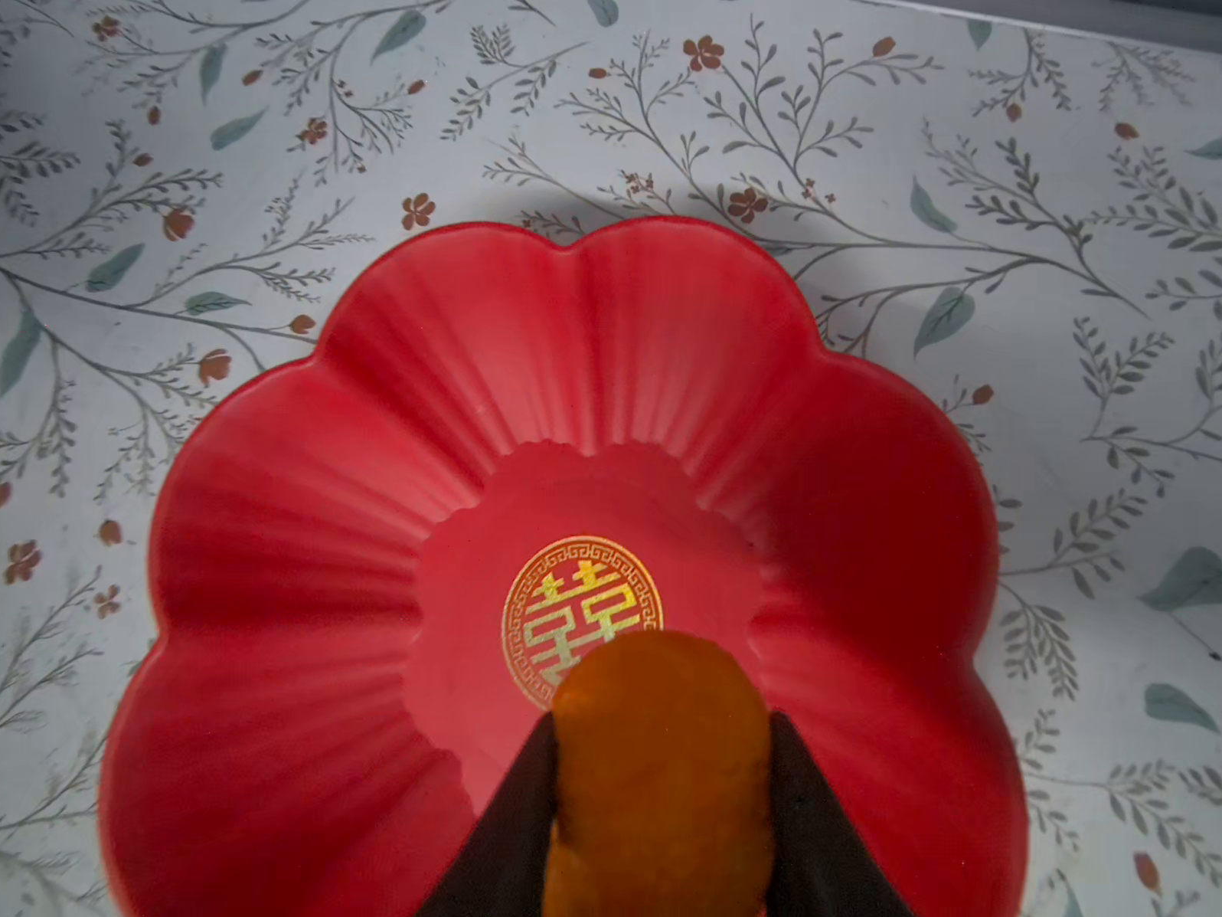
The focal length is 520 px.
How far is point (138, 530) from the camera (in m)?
0.213
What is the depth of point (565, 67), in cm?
24.0
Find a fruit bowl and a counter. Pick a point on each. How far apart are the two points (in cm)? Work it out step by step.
Fruit bowl: at (292, 518), depth ~ 17.6 cm
Counter: at (1151, 238), depth ~ 20.1 cm
Offset in the image plane ~ 33.2 cm
Depth offset = 20.1 - 17.6 = 2.5 cm
Straight-line distance = sqrt(offset in the image plane**2 + depth offset**2) = sqrt(33.2**2 + 2.5**2) = 33.3 cm
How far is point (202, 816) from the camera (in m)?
0.152
